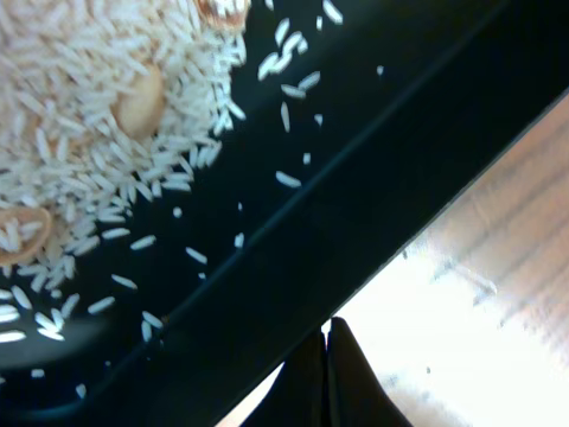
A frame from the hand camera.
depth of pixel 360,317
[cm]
12
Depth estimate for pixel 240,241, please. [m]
0.12
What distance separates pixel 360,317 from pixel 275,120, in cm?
7
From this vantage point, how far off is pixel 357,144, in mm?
113
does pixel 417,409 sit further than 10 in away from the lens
no
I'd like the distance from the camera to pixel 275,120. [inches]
4
